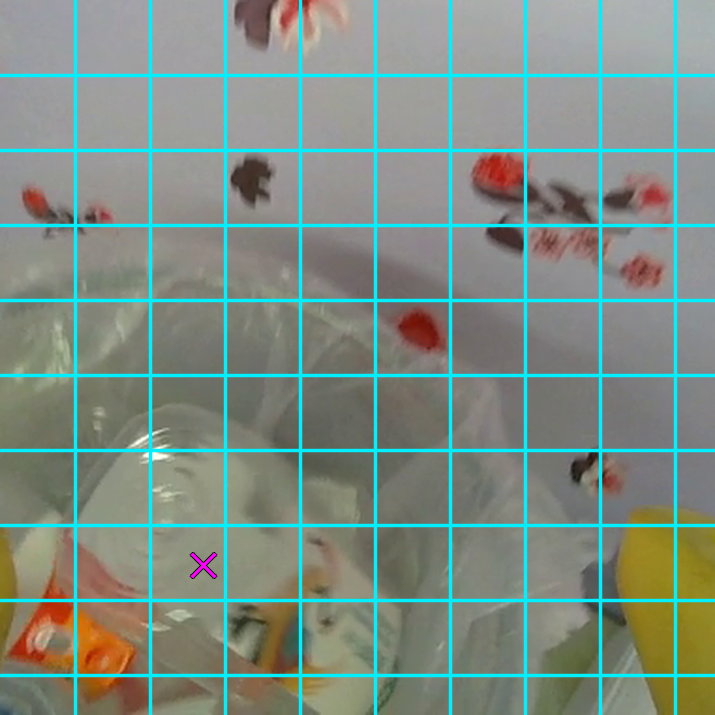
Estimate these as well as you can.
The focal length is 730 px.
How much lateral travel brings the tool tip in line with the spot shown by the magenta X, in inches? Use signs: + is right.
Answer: -1.5
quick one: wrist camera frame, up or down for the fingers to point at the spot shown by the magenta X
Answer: down
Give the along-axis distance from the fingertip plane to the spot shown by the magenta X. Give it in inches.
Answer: 5.1
